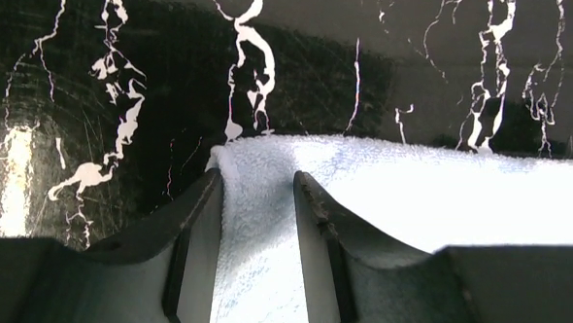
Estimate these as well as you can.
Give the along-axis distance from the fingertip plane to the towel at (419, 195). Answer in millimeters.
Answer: 12 mm
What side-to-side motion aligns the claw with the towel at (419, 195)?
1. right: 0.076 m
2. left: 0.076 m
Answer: 1.
